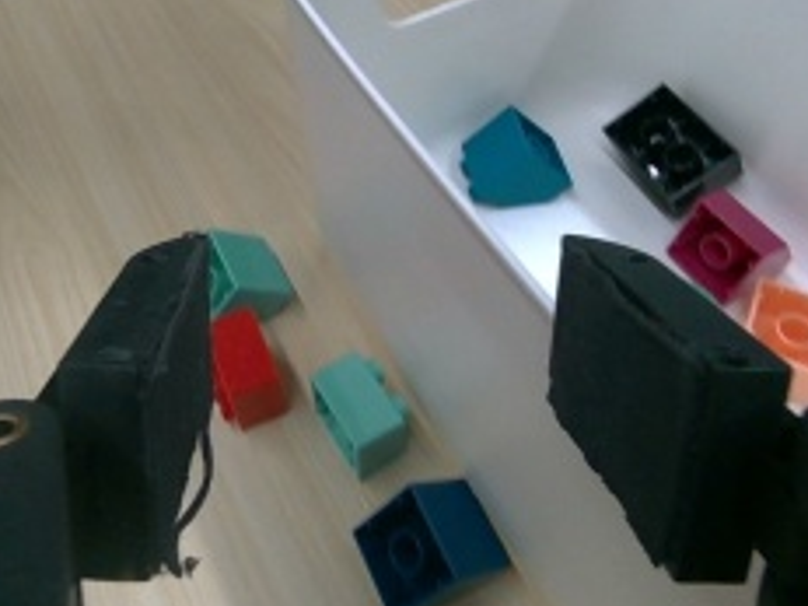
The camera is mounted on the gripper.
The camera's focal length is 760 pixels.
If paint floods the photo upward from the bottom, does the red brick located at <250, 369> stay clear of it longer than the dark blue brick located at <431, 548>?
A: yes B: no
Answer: A
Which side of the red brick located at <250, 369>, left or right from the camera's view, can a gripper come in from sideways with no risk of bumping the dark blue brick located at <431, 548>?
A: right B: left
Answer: B
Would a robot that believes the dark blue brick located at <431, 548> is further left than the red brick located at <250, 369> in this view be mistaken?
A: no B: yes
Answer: B
